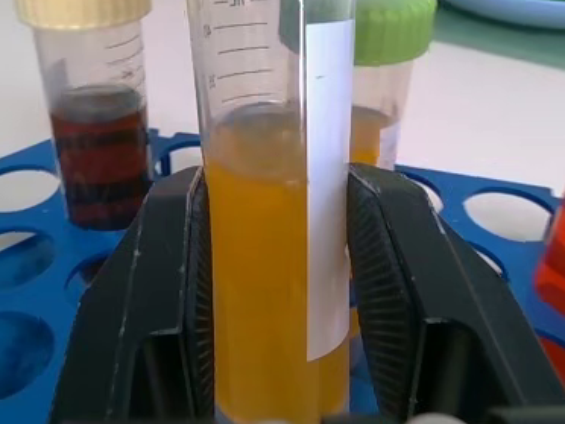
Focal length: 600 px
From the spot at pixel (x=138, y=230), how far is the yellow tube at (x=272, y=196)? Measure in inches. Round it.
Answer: 1 in.
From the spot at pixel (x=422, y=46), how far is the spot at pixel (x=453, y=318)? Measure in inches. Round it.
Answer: 3 in.
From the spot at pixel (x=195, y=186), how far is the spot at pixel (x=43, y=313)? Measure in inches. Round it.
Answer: 3 in.
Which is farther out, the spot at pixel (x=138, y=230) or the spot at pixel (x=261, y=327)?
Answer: The spot at pixel (x=261, y=327).
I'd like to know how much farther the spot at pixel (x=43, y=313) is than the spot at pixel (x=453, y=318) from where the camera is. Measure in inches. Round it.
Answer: 3 in.
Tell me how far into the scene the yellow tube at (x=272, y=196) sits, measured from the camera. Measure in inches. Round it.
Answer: 4 in.
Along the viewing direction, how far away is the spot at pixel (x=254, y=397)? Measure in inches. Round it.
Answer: 4 in.
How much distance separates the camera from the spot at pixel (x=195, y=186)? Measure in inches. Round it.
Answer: 4 in.
